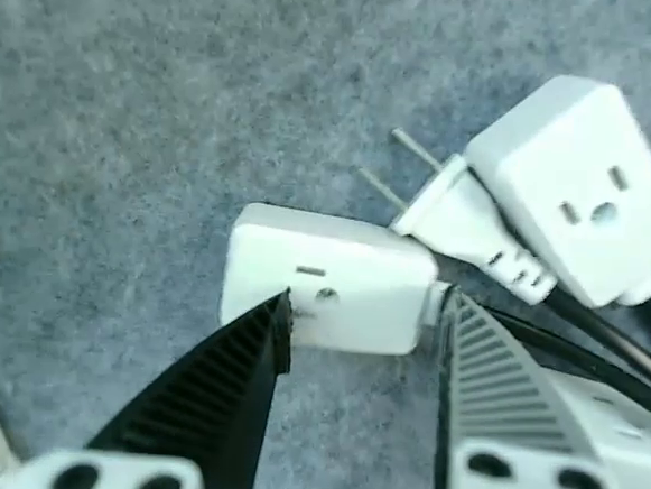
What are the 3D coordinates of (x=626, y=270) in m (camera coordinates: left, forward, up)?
(-0.075, 0.128, -0.007)

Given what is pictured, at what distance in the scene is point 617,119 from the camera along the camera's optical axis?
117 millimetres

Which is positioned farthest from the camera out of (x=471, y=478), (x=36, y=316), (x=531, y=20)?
(x=36, y=316)

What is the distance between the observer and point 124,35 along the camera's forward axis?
0.13 metres

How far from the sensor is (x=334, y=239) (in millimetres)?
127

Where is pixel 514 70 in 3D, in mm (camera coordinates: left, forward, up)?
(-47, 127, 43)

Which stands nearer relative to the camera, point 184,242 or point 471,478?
point 471,478

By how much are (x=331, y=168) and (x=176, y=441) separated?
0.08m

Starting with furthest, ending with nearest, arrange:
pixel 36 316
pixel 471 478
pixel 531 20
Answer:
pixel 36 316
pixel 531 20
pixel 471 478

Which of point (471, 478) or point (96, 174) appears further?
point (96, 174)

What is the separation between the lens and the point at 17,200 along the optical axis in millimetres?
146

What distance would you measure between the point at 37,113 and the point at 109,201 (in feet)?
0.10

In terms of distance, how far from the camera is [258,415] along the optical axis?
10.8 centimetres

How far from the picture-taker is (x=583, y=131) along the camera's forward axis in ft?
0.39

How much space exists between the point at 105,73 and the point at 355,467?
5.30 inches

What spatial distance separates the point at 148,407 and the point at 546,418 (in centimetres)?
6.9

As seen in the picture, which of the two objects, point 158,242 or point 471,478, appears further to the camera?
point 158,242

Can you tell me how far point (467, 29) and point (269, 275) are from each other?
7.8 cm

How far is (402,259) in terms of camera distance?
0.418 feet

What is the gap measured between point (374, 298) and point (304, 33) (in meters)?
0.07

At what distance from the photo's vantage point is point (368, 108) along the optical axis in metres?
0.13

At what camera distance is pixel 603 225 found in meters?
0.12

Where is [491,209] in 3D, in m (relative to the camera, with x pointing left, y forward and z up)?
(-0.042, 0.130, 0.009)
